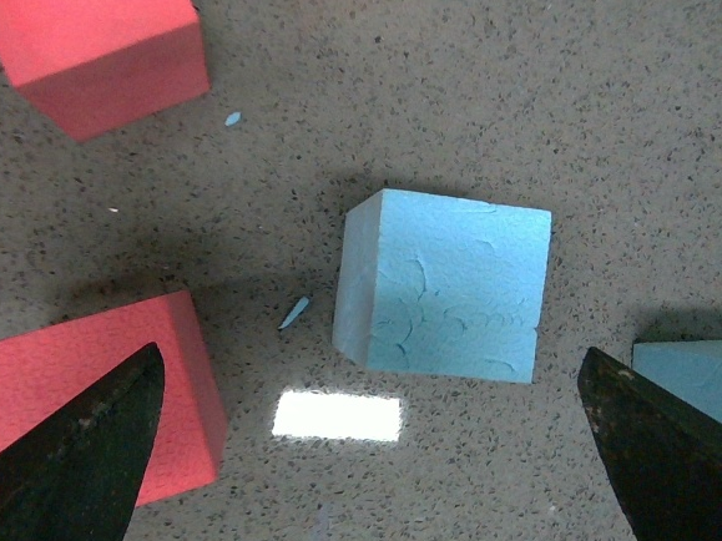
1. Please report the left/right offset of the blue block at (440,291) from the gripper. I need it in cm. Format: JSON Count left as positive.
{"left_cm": -2.9}
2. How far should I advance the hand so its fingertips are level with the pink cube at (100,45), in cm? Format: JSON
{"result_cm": 8.6}
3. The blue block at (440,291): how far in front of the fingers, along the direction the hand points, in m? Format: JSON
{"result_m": 0.059}
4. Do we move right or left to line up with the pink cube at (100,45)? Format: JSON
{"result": "left"}
